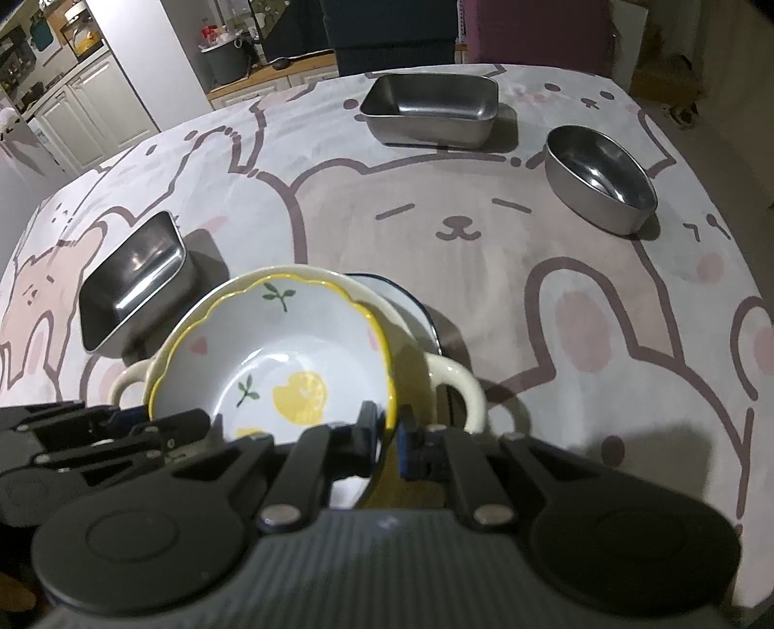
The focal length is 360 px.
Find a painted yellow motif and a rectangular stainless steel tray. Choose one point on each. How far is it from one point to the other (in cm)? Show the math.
Painted yellow motif: pixel (299, 402), depth ≈ 18.0 cm
Rectangular stainless steel tray: pixel (420, 119), depth ≈ 29.7 cm
Difference across the image ≈ 24.7 cm
Depth difference = 29.7 - 18.0 = 11.7 cm
Total distance = √(difference across the image² + depth difference²) = √(24.7² + 11.7²) = 27.3 cm
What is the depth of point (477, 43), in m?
1.248
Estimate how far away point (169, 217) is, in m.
0.294
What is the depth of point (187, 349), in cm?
18.4
